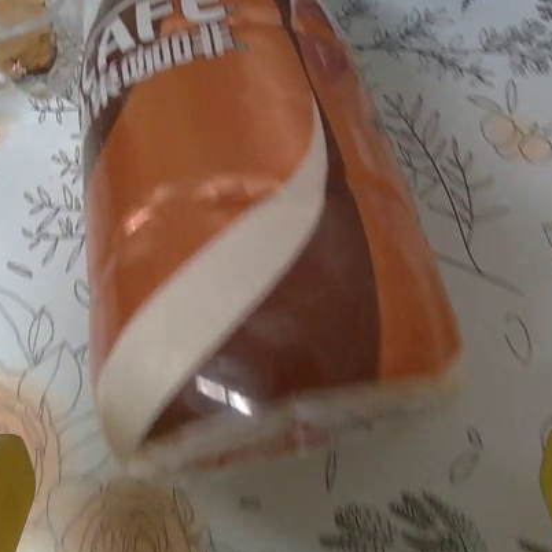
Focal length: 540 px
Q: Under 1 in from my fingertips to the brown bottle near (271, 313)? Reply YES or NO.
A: NO.
